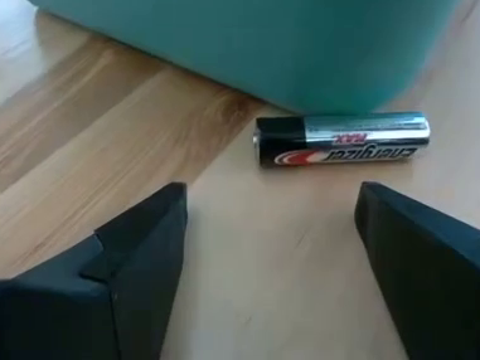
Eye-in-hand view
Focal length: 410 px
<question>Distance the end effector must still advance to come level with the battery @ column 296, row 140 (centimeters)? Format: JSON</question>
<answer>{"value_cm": 1.7}</answer>
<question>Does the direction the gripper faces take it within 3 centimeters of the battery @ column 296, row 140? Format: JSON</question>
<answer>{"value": true}</answer>
